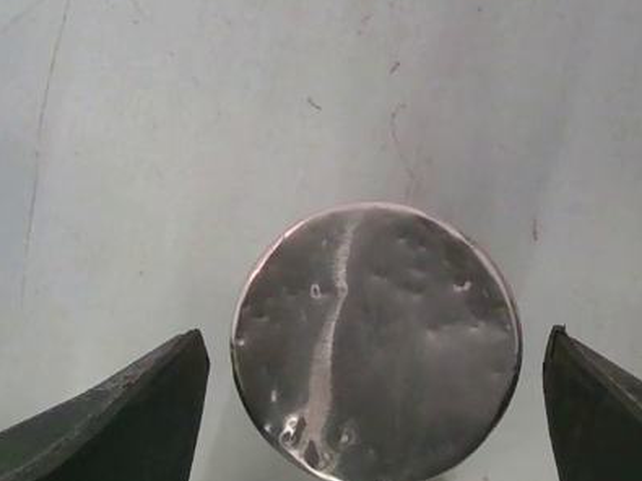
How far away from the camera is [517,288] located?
274mm

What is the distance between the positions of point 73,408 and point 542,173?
0.725 ft

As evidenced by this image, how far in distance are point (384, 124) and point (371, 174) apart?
0.071ft

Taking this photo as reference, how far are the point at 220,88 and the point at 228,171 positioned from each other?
0.119 feet

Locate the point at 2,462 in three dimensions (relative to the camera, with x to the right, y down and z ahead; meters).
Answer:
(-0.037, 0.026, 0.084)

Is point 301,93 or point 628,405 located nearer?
point 628,405

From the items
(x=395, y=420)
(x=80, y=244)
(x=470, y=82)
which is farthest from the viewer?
(x=80, y=244)

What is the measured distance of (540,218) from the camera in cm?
27.6

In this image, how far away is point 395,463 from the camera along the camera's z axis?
13.0 centimetres

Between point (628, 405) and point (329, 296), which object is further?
point (329, 296)

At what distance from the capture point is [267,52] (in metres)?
0.305

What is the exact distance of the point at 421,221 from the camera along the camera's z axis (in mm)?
135

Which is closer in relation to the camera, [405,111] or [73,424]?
[73,424]

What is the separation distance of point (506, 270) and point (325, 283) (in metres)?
0.157

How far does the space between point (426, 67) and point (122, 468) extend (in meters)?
0.229

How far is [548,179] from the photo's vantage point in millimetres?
277

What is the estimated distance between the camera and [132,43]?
31.6 cm

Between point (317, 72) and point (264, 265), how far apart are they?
176 mm

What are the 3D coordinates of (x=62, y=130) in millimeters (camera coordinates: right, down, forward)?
(-112, -47, 317)

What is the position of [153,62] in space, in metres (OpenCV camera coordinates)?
(-0.072, -0.077, 0.314)

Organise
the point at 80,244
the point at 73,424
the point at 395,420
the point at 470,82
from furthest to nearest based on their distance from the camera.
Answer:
the point at 80,244, the point at 470,82, the point at 395,420, the point at 73,424

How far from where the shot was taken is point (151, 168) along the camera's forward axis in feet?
1.010

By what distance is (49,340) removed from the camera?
0.307 m
